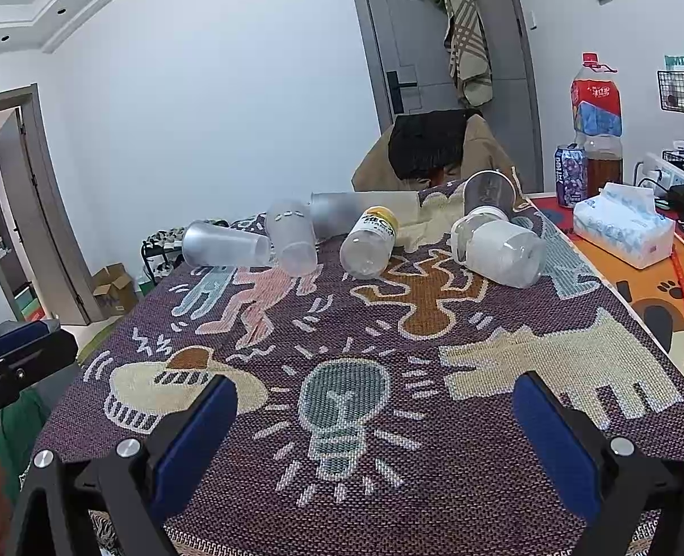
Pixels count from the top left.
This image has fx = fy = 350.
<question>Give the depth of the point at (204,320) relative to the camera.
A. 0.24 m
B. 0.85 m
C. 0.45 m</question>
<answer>C. 0.45 m</answer>
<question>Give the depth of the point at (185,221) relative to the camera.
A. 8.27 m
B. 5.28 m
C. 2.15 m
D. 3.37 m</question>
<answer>C. 2.15 m</answer>
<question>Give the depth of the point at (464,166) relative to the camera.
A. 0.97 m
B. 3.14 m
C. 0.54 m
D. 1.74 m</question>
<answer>A. 0.97 m</answer>
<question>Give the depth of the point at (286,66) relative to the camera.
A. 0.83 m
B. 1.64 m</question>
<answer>B. 1.64 m</answer>
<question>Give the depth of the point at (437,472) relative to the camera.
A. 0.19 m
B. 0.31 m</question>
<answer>A. 0.19 m</answer>
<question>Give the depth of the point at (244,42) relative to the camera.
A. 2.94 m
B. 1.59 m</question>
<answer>B. 1.59 m</answer>
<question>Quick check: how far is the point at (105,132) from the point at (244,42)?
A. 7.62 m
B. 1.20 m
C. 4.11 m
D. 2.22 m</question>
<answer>B. 1.20 m</answer>
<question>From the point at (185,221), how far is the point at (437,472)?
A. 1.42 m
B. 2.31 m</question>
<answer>B. 2.31 m</answer>
